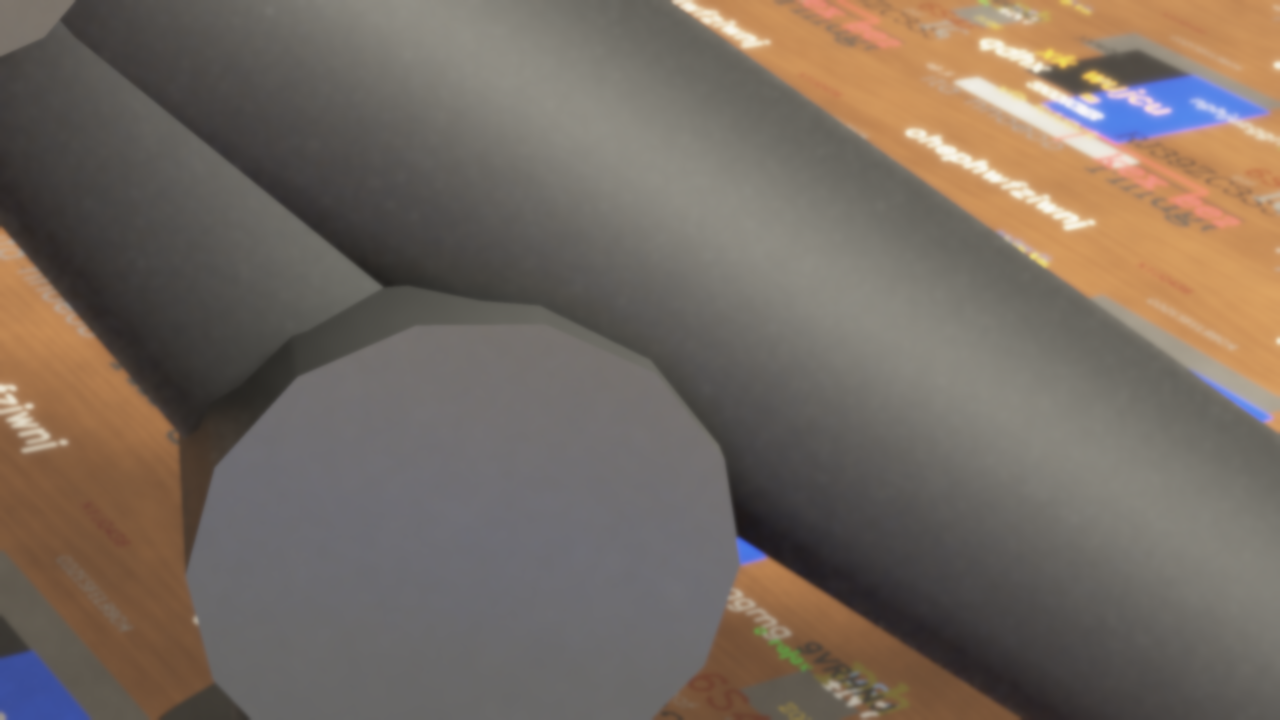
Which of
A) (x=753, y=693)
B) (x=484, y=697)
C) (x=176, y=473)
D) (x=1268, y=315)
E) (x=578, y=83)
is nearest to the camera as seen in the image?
(x=578, y=83)

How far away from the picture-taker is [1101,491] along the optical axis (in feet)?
1.915

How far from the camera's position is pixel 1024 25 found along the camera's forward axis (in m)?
1.291

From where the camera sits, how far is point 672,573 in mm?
574

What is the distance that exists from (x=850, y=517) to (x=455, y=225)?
0.335ft

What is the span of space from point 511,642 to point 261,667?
49 millimetres

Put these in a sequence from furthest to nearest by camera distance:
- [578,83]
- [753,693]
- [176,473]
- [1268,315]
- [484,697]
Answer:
[1268,315]
[176,473]
[753,693]
[484,697]
[578,83]

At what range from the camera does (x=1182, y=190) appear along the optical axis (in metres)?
1.129

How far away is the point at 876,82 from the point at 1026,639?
2.096 ft

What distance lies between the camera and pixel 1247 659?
1.970ft

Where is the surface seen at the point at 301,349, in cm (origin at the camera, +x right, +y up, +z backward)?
(-6.4, 0.2, -55.0)

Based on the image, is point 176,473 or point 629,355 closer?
point 629,355

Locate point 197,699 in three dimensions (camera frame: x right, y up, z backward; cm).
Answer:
(-10.6, -8.1, -69.0)

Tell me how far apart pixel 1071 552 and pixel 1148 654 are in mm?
30

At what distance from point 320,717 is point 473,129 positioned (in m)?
0.125

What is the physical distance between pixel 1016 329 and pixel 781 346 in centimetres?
5.3

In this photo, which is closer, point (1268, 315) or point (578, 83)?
point (578, 83)

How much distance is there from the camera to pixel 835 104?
3.880 feet

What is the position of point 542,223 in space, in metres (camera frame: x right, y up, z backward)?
(-0.018, 0.026, -0.542)

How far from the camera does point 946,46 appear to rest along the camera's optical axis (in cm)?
125.7

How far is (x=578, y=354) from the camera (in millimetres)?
548

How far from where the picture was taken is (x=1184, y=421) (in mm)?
600
